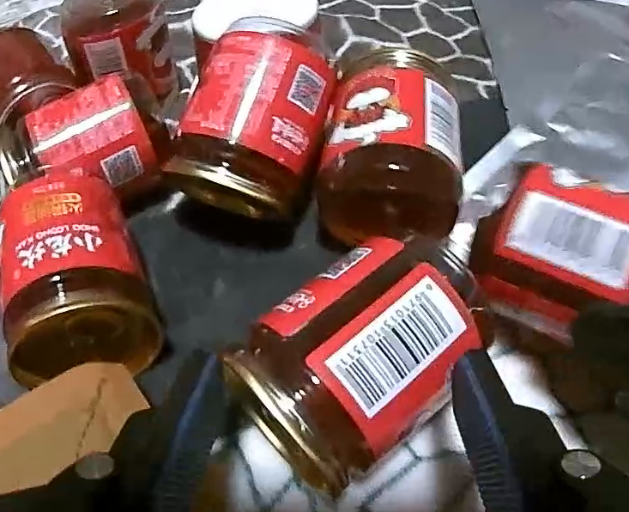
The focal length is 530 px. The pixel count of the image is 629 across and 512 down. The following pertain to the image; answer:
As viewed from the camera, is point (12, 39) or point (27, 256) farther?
point (12, 39)

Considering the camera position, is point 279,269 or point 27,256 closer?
point 27,256

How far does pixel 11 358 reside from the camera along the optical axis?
0.131 meters

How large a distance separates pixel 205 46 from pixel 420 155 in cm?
9.6

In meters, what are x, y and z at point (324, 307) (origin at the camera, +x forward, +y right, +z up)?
(0.131, 0.002, -0.013)

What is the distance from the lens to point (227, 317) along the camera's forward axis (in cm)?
17.2

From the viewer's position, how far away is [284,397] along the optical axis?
12.0 centimetres

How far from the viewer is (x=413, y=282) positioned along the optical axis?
0.437ft

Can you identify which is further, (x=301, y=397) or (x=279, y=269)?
(x=279, y=269)

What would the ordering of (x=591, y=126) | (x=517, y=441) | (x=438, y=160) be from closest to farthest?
(x=517, y=441)
(x=438, y=160)
(x=591, y=126)

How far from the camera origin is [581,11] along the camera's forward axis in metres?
0.280

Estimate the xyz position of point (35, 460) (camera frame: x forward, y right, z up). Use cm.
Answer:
(11.7, -7.3, -5.3)

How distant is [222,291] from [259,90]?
67 millimetres

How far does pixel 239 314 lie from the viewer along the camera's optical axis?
6.77 inches

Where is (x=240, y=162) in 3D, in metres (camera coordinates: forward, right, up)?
(0.163, -0.023, 0.029)

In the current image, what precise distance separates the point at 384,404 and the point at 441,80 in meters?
0.119

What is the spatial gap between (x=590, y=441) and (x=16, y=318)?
0.172 metres

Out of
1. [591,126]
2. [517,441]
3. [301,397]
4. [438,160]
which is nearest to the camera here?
[517,441]

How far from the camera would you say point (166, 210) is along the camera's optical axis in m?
0.197

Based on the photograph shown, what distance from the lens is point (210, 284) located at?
17.9cm

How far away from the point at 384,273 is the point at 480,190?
79 millimetres

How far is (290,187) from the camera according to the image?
17.3 cm

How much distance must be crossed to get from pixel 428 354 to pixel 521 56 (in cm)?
19.3
